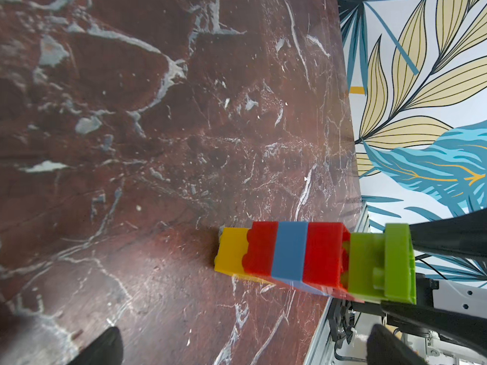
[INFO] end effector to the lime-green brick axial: 1.3 in
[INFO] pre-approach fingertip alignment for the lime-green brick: 2.7 in right, then 0.1 in up
